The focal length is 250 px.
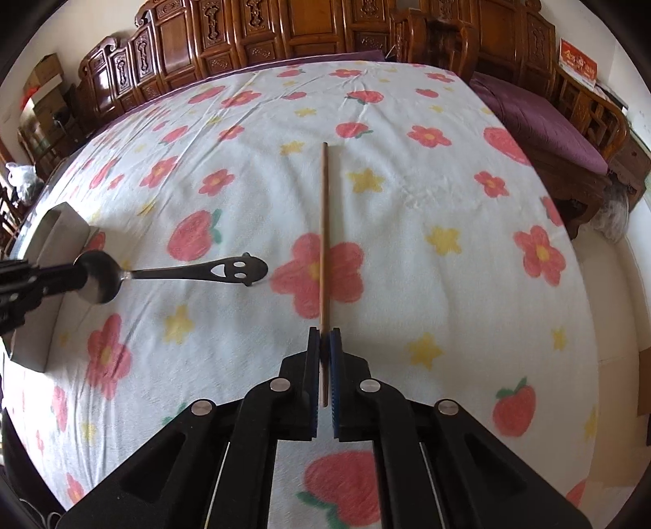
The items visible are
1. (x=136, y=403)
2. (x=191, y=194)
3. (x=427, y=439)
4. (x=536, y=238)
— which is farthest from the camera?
(x=191, y=194)

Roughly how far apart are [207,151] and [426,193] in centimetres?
23.0

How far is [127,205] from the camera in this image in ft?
0.703

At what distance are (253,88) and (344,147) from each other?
26.7 centimetres

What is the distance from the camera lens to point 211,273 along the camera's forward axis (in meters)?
0.149

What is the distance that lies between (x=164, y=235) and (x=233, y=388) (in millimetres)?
142

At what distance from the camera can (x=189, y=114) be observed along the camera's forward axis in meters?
0.313

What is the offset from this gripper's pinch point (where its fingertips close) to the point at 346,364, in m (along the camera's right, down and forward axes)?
(0.008, -0.001, -0.036)

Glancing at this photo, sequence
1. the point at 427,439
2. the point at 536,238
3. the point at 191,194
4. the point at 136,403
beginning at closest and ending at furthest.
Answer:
the point at 427,439, the point at 136,403, the point at 536,238, the point at 191,194

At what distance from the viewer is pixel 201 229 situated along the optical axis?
0.177 m

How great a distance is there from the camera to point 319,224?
16.6cm

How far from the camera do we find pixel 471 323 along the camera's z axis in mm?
124

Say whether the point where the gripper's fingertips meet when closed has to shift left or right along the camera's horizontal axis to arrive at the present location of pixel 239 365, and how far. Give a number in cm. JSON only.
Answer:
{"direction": "left", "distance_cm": 4.8}

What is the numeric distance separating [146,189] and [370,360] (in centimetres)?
28.4

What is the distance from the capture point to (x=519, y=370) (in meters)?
0.106

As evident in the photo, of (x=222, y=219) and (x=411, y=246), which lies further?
(x=222, y=219)

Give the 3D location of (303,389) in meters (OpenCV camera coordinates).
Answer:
(-0.007, 0.039, 0.080)

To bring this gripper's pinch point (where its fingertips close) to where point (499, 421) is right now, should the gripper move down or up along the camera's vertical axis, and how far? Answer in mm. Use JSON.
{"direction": "down", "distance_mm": 45}

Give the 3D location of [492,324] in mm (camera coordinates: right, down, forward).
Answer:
(100, 29, 122)

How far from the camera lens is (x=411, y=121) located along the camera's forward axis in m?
0.226

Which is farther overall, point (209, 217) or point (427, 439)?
point (209, 217)

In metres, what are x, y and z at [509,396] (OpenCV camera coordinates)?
(0.105, 0.069, 0.100)

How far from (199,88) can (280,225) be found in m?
0.515

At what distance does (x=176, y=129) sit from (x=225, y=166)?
198 millimetres

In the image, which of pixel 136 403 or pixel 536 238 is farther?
pixel 536 238

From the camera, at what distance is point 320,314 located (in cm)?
13.4

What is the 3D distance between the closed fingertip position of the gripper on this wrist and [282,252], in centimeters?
6.4
